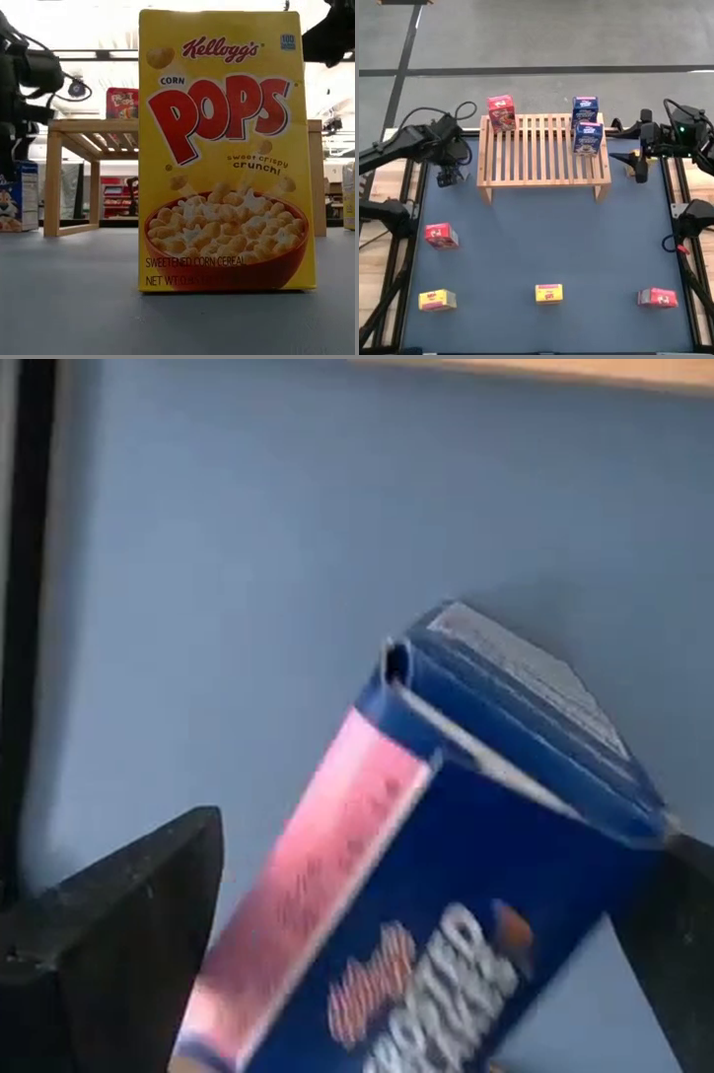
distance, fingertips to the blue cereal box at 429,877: 3 cm
